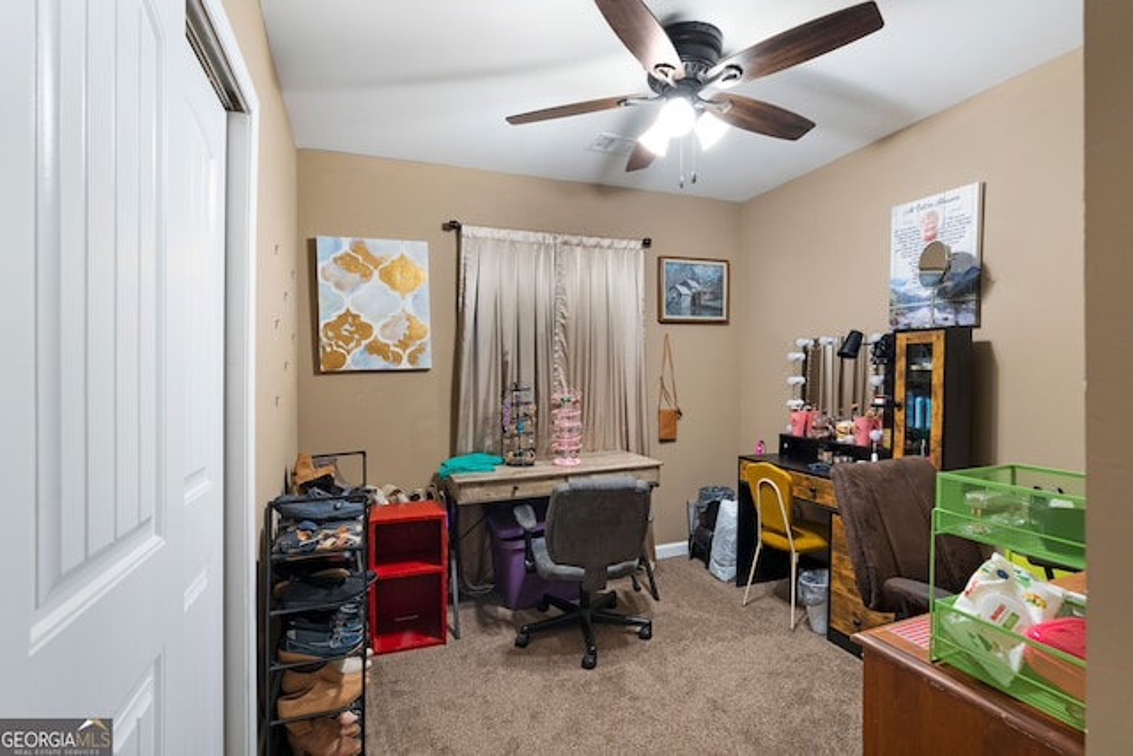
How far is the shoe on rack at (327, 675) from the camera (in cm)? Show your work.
Opposite edges: (281, 684), (363, 666)
Physical size ≈ 30.0 cm
Size in the image = sqrt((363 - 281)^2 + (684 - 666)^2) = 84 px
Focal length ≈ 520 px
Distance = focal length * physical size / size in the image = 520 * 30.0 / 84 = 185.7 cm
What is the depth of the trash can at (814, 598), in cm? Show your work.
Opposite edges: (818, 568), (818, 635)
Physical size ≈ 35.8 cm
Size in the image = 635 - 568 = 67 px
Distance = focal length * physical size / size in the image = 520 * 35.8 / 67 = 277.9 cm
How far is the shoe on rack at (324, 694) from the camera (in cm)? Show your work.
Opposite edges: (277, 706), (362, 687)
Physical size ≈ 29.8 cm
Size in the image = sqrt((362 - 277)^2 + (706 - 687)^2) = 87 px
Distance = focal length * physical size / size in the image = 520 * 29.8 / 87 = 178.1 cm
